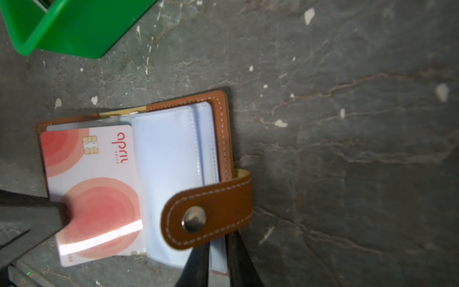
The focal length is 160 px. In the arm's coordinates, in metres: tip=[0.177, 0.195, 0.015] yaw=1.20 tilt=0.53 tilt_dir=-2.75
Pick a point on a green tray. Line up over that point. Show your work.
Green tray: pixel (80, 27)
Where the gripper would land: (217, 235)
Gap right in the image ≈ -0.076 m
Gap up in the image ≈ 0.113 m
Image right, in the arm's axes = (cos(yaw), sin(yaw)) = (cos(1.20), sin(1.20)) = (0.362, 0.932)
Image up, in the arm's axes = (-sin(yaw), cos(yaw)) = (-0.932, 0.362)
Move = gap right × image right + gap up × image up = -0.076 × (0.362, 0.932) + 0.113 × (-0.932, 0.362) = (-0.133, -0.030) m
Goal = tip + move = (0.177, 0.195) + (-0.133, -0.030) = (0.044, 0.165) m
Length of the move = √((-0.133)² + (-0.030)²) = 0.136 m
Lined up before the move (within 0.02 m)? 0.136 ≥ 0.02, so no
